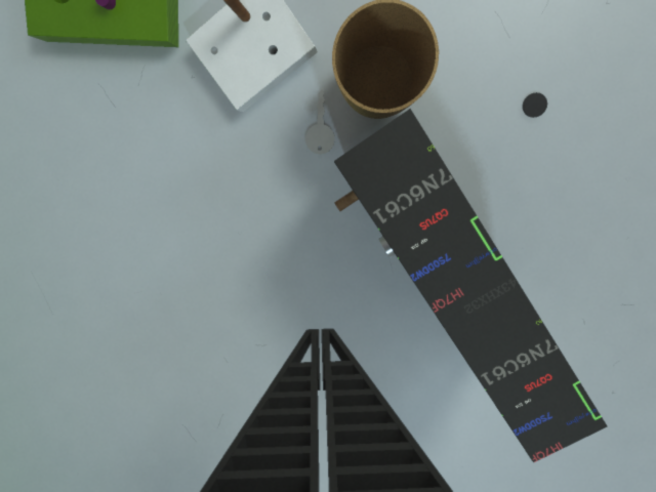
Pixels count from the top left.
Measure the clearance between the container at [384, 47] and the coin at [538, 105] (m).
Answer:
0.097
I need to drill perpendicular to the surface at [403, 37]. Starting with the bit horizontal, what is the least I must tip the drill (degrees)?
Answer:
2
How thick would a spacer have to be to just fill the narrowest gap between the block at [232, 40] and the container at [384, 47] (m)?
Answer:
0.028
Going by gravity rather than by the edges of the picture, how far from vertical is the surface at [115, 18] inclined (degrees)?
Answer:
90
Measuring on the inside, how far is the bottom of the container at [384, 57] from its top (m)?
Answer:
0.105
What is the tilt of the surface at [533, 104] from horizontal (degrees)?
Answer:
0
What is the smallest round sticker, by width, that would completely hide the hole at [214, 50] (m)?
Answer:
0.006
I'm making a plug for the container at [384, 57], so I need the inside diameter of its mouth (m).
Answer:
0.064
